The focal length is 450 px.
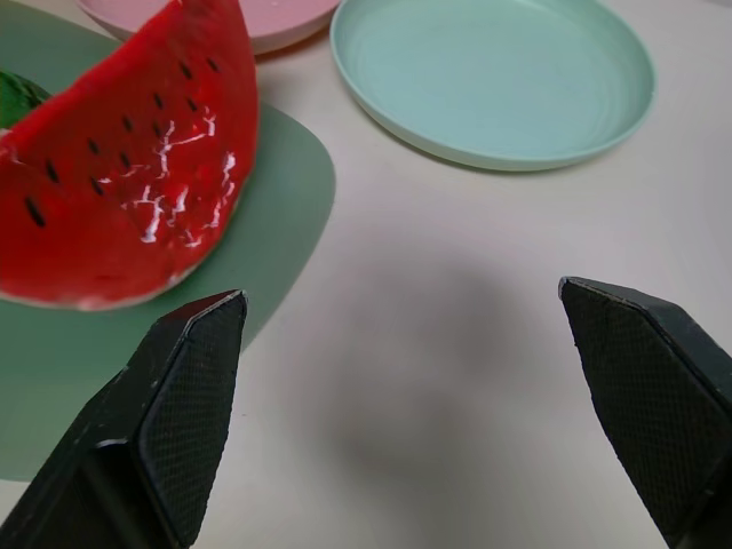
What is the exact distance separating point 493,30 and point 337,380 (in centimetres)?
25.9

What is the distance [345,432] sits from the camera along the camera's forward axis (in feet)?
0.548

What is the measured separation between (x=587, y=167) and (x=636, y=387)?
0.203m

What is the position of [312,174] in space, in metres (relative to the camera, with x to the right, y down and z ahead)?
(-0.024, -0.051, 0.229)

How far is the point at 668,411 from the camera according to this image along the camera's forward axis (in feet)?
0.219

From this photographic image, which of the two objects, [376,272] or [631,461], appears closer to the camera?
[631,461]

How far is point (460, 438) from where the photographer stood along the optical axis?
16.4 cm

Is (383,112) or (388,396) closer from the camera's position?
(388,396)

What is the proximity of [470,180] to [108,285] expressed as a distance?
0.173 meters

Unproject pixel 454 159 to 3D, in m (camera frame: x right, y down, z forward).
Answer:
(0.049, -0.059, 0.233)

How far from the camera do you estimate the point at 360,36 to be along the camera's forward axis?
280mm

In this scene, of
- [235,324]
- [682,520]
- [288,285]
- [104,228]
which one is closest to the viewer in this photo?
[682,520]

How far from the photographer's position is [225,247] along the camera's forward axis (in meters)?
0.206

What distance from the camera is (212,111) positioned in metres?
0.184

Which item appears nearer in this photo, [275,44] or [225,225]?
[225,225]

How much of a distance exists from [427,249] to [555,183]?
0.085 metres

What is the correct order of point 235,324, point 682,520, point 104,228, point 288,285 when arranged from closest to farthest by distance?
1. point 682,520
2. point 235,324
3. point 104,228
4. point 288,285

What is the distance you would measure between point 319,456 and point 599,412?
10.5 cm

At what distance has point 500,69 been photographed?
0.924 feet

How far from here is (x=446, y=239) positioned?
213 mm

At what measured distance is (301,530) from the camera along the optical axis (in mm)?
150

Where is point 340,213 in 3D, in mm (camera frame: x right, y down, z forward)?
(-10, -30, 219)
